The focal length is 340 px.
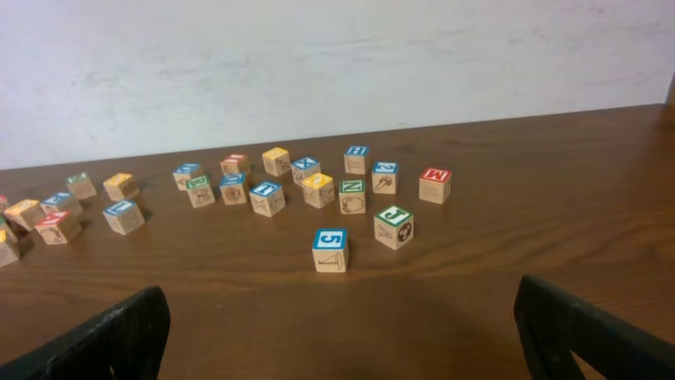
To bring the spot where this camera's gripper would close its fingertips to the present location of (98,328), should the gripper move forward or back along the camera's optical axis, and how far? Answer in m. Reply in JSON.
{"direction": "back", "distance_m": 0.026}

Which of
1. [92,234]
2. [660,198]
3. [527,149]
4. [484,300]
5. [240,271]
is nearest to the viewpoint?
[484,300]

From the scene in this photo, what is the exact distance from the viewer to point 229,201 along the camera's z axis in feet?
1.495

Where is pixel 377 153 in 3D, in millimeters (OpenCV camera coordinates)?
(68, -55, 541)

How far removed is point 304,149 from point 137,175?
281 mm

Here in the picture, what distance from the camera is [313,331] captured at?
0.914 feet

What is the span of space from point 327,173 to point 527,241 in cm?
27.0

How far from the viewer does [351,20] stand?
1.715 feet

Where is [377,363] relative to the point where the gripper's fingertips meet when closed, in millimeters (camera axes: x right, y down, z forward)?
(32, 94, 155)

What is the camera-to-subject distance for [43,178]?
1.949 ft

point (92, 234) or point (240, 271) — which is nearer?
point (240, 271)

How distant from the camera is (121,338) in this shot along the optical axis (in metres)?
0.074

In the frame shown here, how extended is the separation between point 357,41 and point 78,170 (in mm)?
538

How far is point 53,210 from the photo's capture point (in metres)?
0.452

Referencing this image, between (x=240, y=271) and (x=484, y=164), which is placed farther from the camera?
(x=484, y=164)

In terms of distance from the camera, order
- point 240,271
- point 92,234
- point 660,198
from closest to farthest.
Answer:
point 240,271, point 660,198, point 92,234

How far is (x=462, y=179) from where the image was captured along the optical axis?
0.447 m

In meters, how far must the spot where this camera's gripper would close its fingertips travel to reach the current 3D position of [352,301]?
0.216

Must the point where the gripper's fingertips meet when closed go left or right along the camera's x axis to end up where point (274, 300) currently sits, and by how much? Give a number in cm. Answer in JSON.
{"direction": "left", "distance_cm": 5.4}

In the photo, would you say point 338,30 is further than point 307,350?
Yes

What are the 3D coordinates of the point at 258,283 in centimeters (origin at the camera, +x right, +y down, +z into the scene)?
(-7.3, 9.2, 33.1)

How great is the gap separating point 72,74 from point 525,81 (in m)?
0.757

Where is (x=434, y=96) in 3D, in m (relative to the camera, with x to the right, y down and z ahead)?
(0.171, -0.157, 0.584)

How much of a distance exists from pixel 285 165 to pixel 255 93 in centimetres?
15.6

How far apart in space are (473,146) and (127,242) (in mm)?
496

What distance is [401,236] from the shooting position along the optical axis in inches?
13.63

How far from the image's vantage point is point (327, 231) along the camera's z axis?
13.26 inches
